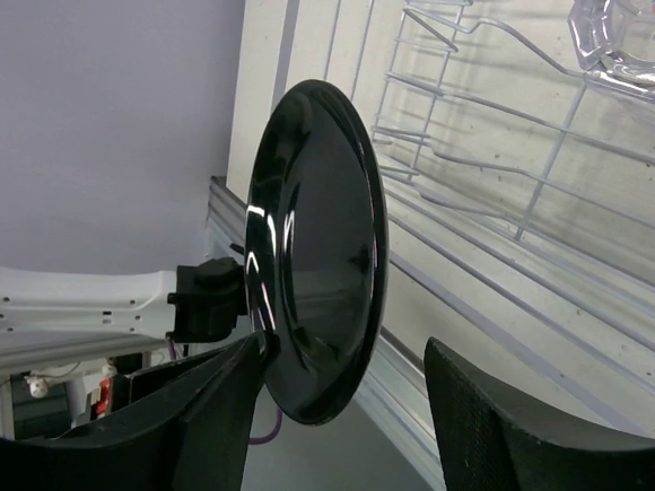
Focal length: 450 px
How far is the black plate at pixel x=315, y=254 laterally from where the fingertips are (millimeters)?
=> From here, 11 mm to the left.
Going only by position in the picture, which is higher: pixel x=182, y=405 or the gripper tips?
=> The gripper tips are higher in the picture.
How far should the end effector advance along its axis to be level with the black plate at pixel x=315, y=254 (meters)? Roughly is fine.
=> Still 0.05 m.
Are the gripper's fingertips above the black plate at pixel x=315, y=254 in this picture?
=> No.
